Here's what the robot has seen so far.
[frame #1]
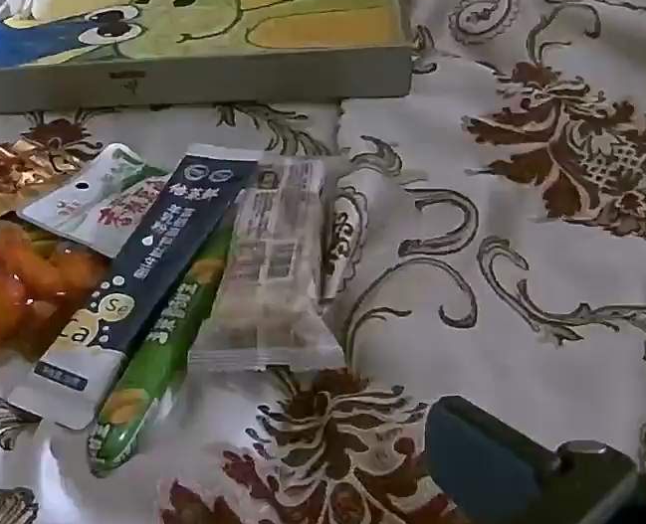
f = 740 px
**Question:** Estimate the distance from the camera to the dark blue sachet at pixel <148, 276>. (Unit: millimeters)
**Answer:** 329 millimetres

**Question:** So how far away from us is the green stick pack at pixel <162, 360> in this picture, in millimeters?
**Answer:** 292 millimetres

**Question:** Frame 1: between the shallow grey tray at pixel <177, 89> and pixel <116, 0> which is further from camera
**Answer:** pixel <116, 0>

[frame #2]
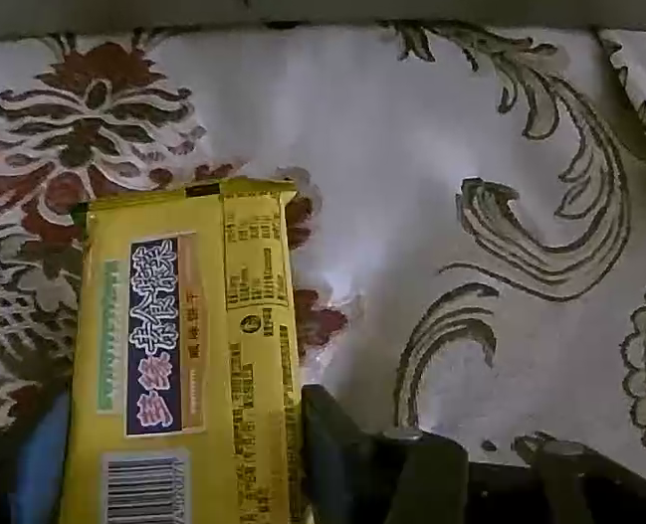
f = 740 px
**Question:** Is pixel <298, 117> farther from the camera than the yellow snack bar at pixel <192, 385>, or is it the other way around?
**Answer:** pixel <298, 117>

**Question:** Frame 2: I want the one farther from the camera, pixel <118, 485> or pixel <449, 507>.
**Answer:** pixel <118, 485>

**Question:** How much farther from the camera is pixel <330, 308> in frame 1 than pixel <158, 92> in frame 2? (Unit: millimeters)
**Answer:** 81 millimetres

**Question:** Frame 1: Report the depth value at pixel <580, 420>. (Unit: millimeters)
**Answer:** 270 millimetres

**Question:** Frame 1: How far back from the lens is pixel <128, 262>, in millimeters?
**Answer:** 336 millimetres

